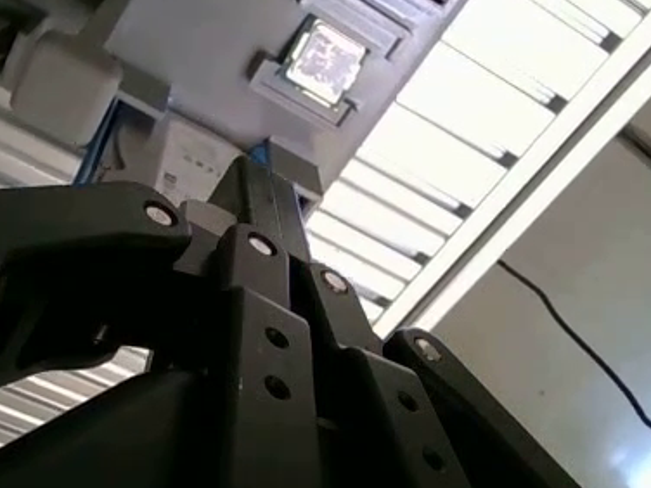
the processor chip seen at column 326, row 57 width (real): 3.6 centimetres
